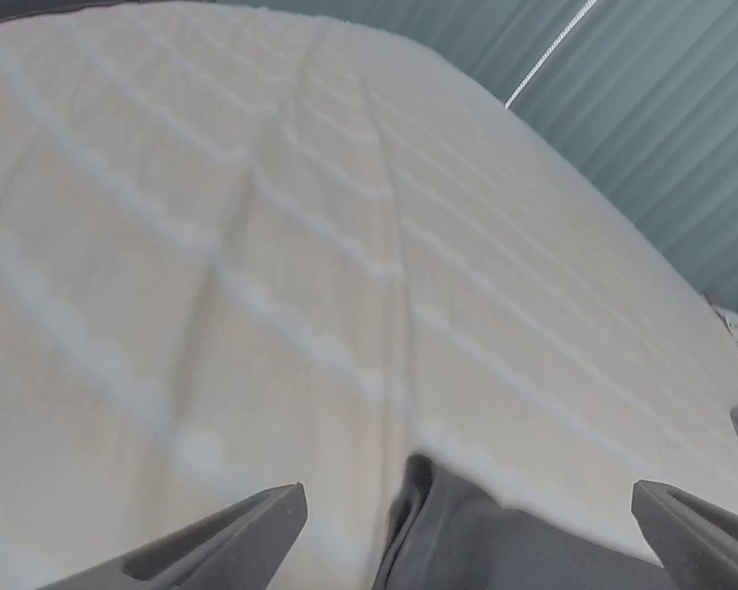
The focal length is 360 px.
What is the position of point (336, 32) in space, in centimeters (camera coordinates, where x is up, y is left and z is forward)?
(50.3, 8.8, 61.6)

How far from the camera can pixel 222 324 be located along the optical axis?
0.172 m

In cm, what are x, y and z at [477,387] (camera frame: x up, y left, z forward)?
(-6.0, -6.8, 21.8)

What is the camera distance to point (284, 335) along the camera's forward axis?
0.605 ft

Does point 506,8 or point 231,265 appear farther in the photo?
point 506,8

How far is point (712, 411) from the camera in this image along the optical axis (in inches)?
15.18

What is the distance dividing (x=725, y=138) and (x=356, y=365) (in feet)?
5.706

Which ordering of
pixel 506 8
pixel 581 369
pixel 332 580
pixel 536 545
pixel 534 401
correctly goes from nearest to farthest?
pixel 332 580
pixel 536 545
pixel 534 401
pixel 581 369
pixel 506 8

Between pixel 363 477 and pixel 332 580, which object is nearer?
pixel 332 580

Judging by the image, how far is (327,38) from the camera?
1.826ft

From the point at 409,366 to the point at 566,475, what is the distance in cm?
13.5

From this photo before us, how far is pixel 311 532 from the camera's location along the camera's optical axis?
0.130m

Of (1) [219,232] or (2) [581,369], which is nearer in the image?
(1) [219,232]

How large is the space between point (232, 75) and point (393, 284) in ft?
0.945

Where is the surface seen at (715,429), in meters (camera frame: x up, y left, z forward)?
(-0.208, -0.519, 0.352)

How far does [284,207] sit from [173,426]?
0.508 feet

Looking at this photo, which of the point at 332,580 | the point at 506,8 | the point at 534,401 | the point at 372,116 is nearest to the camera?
the point at 332,580

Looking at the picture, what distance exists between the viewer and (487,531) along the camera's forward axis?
0.485 ft

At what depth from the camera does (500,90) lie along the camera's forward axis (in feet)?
4.236

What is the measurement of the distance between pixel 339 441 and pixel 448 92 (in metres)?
0.783

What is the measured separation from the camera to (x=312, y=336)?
7.53 inches

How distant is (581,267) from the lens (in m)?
0.442

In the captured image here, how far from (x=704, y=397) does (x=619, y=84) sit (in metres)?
1.277
